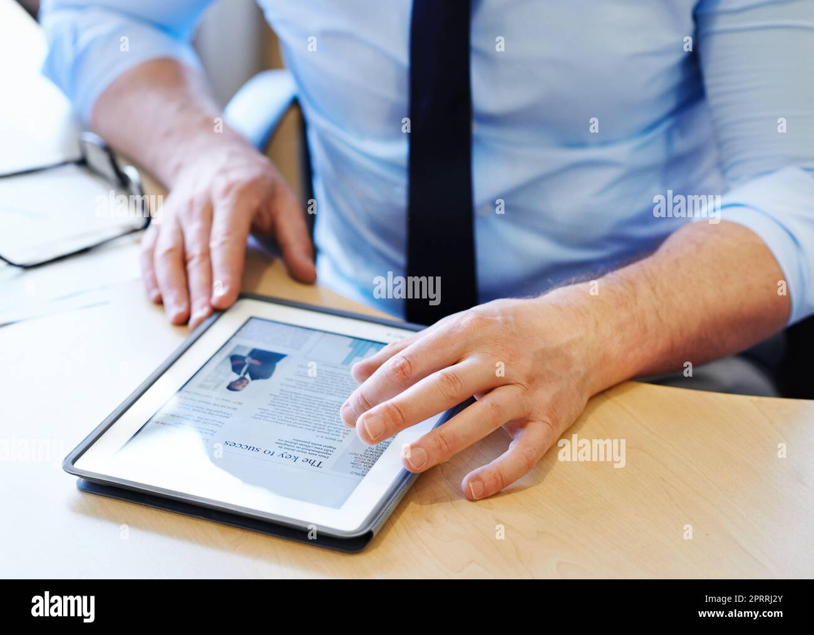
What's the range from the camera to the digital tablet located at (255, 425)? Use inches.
It's 26.3in away.
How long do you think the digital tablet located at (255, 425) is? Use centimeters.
Best guess, 21.7cm.
